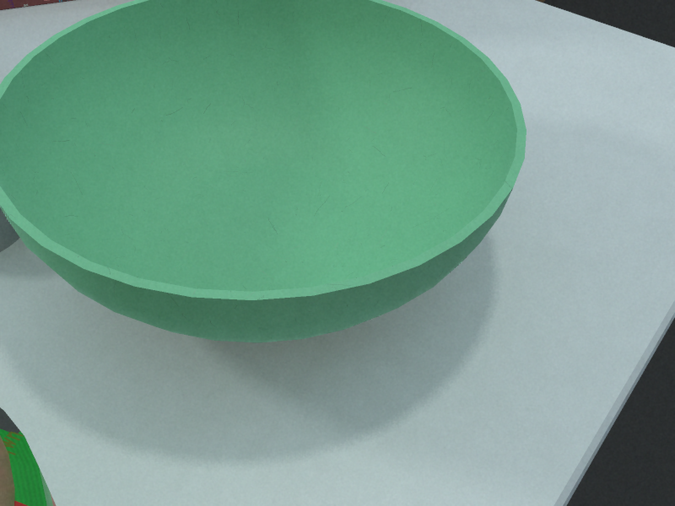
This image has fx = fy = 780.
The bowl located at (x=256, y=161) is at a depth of 13 inches.
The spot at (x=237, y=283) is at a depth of 11 inches.
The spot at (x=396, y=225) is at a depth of 12 inches.
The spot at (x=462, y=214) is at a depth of 11 inches.
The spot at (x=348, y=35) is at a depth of 13 inches.
